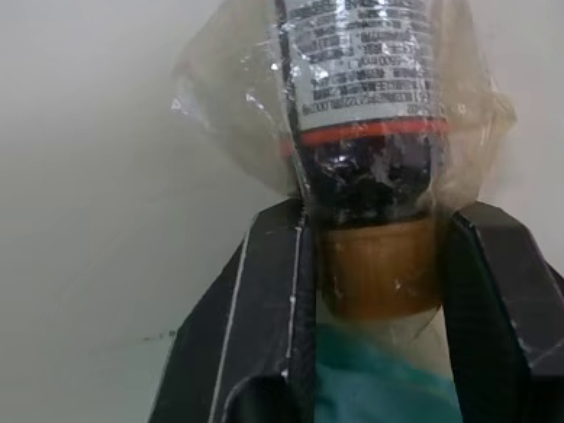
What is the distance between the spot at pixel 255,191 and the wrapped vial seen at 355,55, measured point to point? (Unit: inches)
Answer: 1.2 in
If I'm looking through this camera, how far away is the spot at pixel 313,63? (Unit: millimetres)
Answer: 84 mm
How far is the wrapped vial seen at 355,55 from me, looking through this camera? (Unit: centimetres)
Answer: 8.2 cm
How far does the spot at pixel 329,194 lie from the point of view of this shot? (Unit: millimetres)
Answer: 83 mm
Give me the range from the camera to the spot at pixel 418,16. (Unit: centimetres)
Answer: 8.5 cm
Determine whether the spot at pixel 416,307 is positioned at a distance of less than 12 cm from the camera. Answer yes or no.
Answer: yes
